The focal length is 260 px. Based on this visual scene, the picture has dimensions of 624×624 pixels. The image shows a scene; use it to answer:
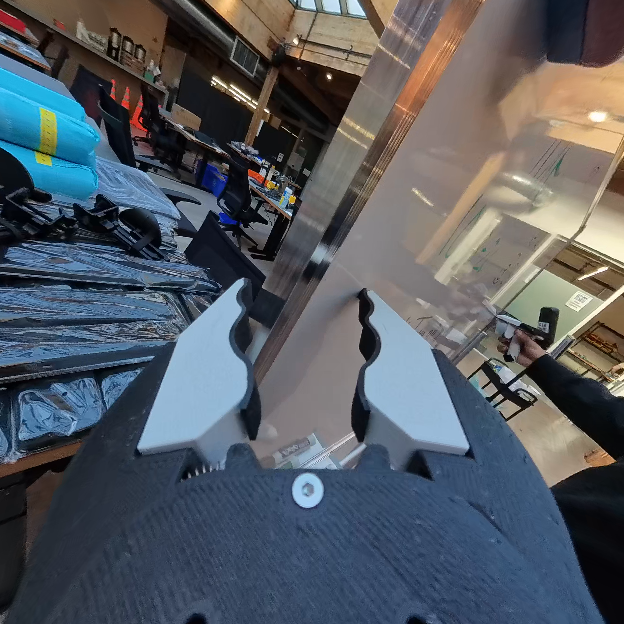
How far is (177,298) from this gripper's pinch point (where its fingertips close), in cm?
65.3

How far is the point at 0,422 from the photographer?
0.333 m

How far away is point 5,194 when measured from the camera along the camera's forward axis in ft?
1.921

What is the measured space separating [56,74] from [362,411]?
5.811 meters

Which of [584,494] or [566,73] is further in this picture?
[584,494]

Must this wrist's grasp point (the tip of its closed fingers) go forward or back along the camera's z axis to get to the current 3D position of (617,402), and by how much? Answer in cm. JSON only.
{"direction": "forward", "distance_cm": 48.3}

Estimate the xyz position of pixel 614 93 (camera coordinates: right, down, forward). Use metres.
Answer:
(0.240, -0.174, 0.208)

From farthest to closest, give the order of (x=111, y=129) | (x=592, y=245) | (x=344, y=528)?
(x=592, y=245) → (x=111, y=129) → (x=344, y=528)

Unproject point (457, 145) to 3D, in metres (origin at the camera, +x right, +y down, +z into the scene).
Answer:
(0.081, -0.092, 0.146)

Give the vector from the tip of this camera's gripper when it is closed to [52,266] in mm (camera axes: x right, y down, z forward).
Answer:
(-532, -78, 384)

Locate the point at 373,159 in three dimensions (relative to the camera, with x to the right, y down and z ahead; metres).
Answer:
(0.025, -0.061, 0.104)

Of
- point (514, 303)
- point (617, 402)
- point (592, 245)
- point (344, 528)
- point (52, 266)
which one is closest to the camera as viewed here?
point (344, 528)

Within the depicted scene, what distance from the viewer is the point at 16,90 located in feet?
2.360

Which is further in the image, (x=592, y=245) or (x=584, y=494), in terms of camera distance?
(x=592, y=245)

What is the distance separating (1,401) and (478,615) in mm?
543

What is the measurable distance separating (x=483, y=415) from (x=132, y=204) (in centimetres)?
124.7

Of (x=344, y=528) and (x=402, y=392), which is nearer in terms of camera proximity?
(x=344, y=528)

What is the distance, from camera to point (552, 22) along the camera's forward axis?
0.436ft

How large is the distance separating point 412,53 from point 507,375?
254.4 centimetres

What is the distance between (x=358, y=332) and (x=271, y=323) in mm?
71

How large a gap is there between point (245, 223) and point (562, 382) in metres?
3.375

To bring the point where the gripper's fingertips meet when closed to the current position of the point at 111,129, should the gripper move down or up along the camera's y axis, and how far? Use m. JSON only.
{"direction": "up", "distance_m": 0.983}

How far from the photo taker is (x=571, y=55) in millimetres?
139

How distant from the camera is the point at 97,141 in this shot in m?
0.785

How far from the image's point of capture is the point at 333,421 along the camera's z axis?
0.239m

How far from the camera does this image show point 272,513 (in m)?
0.047

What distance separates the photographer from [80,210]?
0.683 meters
